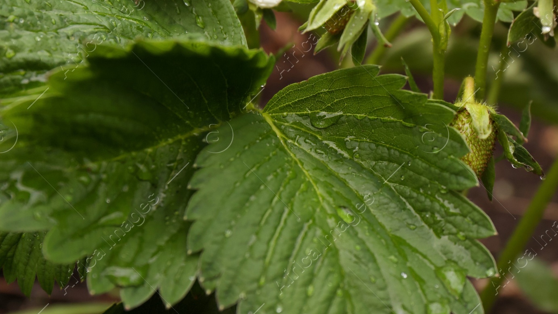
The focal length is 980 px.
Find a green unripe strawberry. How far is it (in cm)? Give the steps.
Pixel: (474, 142)
Opposite edges: (459, 108), (485, 168)
Apparent size = √((485 - 459)² + (168 - 108)²) = 65 px
Physical size ≈ 1.2 cm
Distance from the camera = focal length × physical size / apparent size = 980 × 1.2 / 65 = 18.1 cm
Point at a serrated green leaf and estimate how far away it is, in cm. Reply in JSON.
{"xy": [341, 224], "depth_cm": 18.2}
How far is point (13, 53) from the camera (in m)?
0.18
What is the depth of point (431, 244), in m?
0.18
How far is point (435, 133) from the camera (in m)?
0.19
